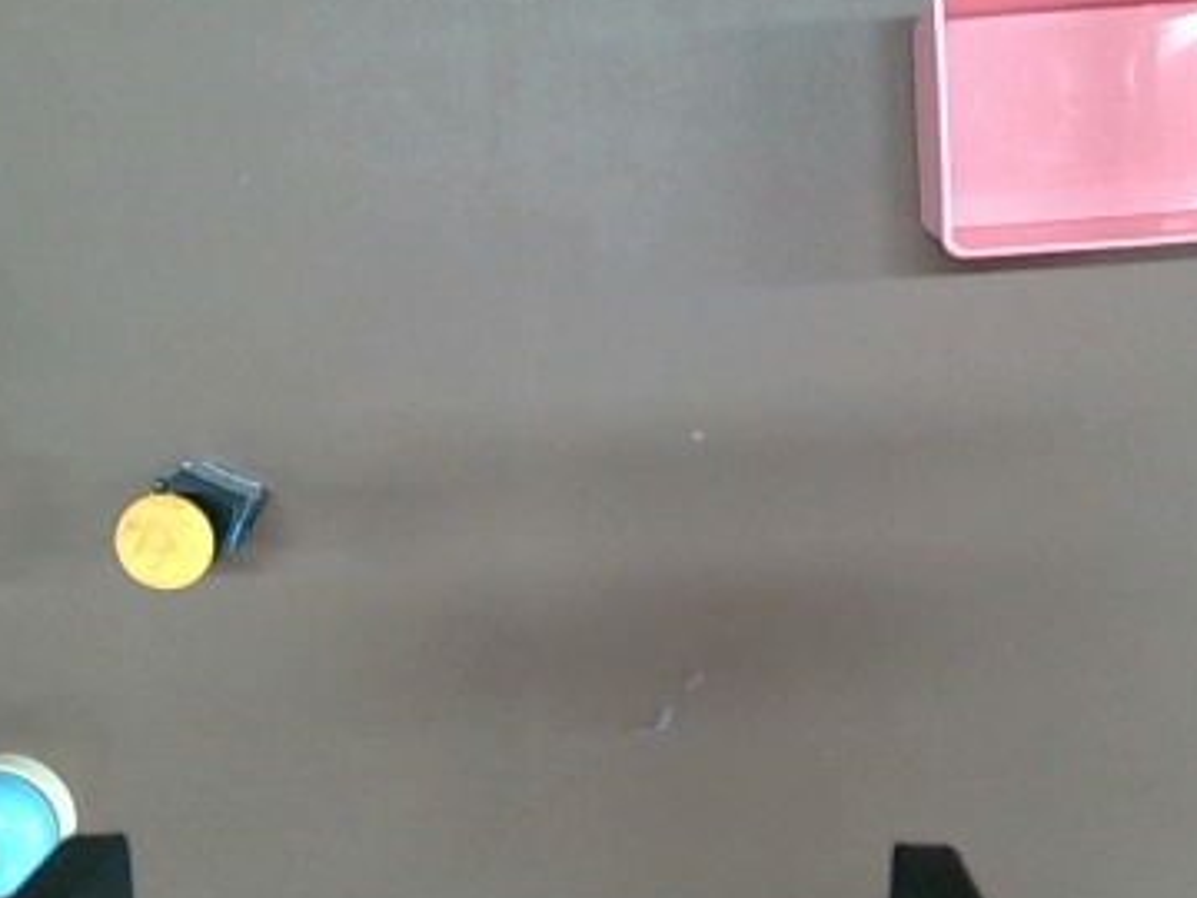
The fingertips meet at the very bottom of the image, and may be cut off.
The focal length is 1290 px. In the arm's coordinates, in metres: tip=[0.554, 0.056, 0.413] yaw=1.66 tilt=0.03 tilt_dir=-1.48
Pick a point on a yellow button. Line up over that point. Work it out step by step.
Yellow button: pixel (161, 537)
Where the gripper would land: (600, 431)
Error right in the image ≈ -0.173 m
Error up in the image ≈ -0.030 m
Image right, in the arm's axes = (cos(yaw), sin(yaw)) = (cos(1.66), sin(1.66)) = (-0.089, 0.996)
Image up, in the arm's axes = (-sin(yaw), cos(yaw)) = (-0.996, -0.089)
Move = error right × image right + error up × image up = -0.173 × (-0.089, 0.996) + (-0.030) × (-0.996, -0.089) = (0.045, -0.170) m
New position = tip + move = (0.554, 0.056) + (0.045, -0.170) = (0.599, -0.114) m
Distance to move = √(0.045² + (-0.170)²) = 0.176 m
Lined up before moving (within 0.02 m)? 0.176 ≥ 0.02, so no
